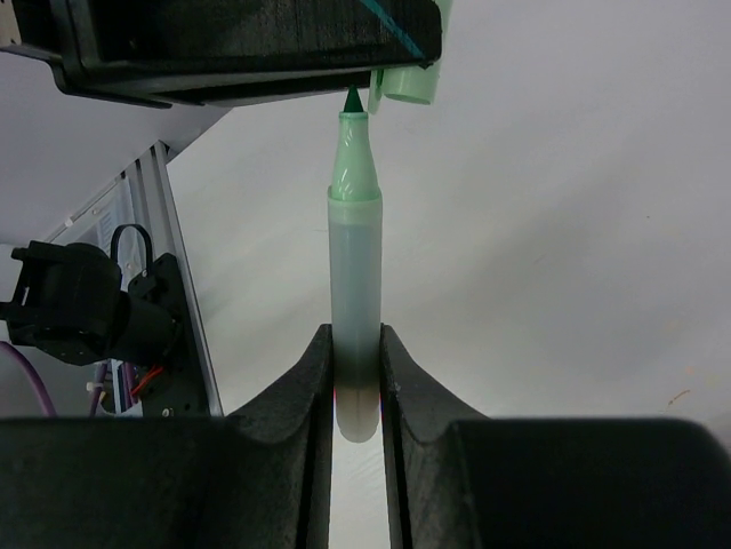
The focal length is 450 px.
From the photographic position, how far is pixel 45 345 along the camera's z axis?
0.343 meters

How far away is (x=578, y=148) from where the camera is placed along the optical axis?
1.094 ft

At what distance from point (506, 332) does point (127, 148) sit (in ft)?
1.886

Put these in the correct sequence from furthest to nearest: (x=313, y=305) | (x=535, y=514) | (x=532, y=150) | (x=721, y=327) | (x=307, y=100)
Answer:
(x=307, y=100) → (x=313, y=305) → (x=532, y=150) → (x=721, y=327) → (x=535, y=514)

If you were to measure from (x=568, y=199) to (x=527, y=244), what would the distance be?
0.143ft

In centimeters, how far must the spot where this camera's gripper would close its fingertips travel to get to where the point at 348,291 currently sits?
3.5

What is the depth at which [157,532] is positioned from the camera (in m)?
0.030

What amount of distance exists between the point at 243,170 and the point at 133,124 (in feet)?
0.694

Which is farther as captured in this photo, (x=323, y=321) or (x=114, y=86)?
(x=323, y=321)

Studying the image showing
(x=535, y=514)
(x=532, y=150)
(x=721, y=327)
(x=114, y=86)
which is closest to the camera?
(x=535, y=514)

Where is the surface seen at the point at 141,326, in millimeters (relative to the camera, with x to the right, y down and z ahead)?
(-204, 47, 407)

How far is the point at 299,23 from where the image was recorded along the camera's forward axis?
104mm

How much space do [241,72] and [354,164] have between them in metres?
0.034

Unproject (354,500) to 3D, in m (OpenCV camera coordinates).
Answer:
(-0.006, 0.158, 0.313)

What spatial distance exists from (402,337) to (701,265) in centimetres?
19.8

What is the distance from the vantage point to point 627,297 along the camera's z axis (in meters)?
0.281

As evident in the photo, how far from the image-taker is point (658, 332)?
0.873 ft

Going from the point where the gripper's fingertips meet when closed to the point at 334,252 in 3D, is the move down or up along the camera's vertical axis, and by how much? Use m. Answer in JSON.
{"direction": "up", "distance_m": 0.027}

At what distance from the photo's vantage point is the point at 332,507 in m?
0.319

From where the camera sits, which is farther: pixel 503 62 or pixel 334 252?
pixel 503 62

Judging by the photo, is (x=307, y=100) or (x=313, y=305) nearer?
(x=313, y=305)

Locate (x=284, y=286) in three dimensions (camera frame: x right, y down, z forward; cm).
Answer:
(-7.3, 1.0, 41.8)

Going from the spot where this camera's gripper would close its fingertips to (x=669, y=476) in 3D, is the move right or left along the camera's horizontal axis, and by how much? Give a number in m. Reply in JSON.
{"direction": "right", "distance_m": 0.024}

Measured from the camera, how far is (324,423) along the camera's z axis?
0.289 feet

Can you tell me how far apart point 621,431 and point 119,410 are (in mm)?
517

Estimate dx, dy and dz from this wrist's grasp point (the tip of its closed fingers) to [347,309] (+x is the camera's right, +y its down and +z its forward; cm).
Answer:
(-0.2, -1.2, -2.8)

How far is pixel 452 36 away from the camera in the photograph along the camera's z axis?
436mm
